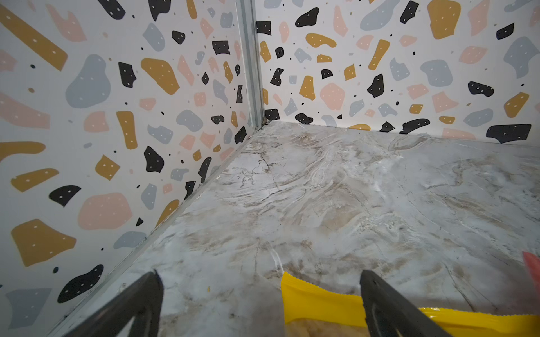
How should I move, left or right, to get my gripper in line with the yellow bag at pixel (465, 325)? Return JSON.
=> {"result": "right"}
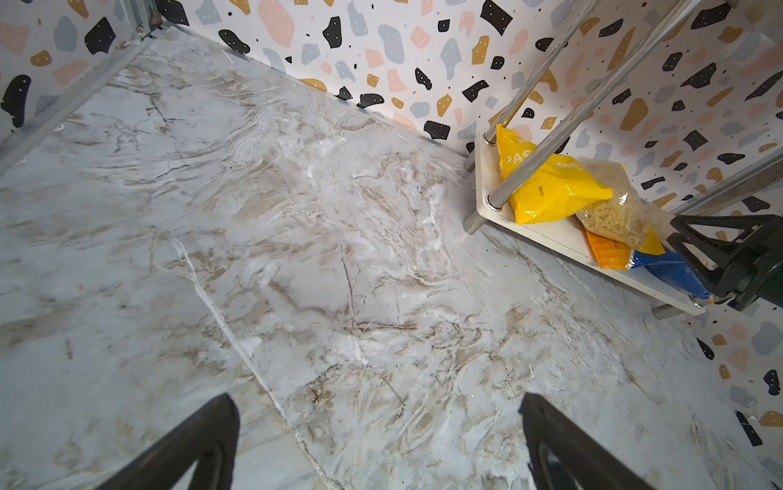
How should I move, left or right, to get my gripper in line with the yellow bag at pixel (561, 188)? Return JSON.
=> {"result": "right"}
